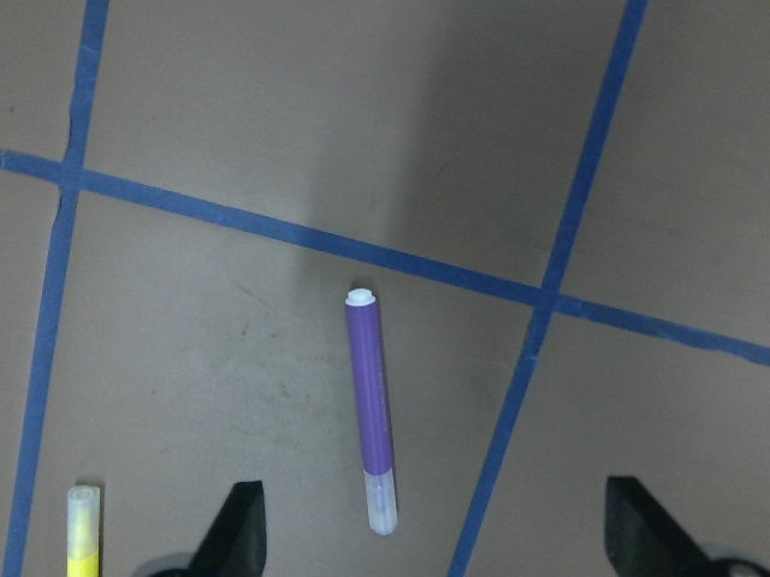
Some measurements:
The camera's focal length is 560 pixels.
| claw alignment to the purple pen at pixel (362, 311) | 0.026 meters to the left and 0.034 meters up |
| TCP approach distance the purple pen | 0.120 meters |
